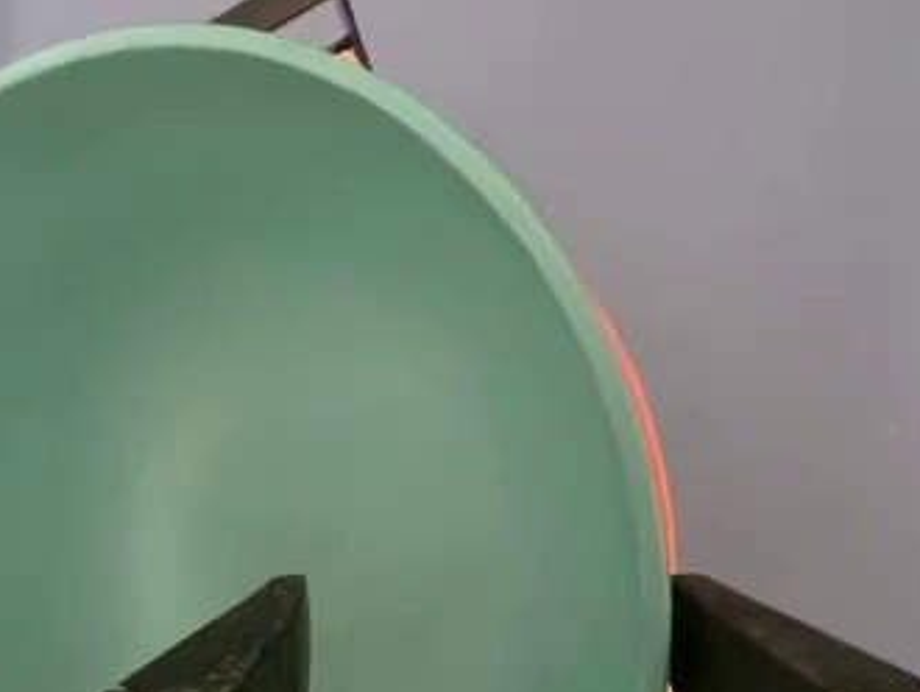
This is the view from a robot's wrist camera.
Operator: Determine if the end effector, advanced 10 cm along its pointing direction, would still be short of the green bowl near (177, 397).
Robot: no
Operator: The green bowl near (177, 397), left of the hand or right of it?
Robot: left
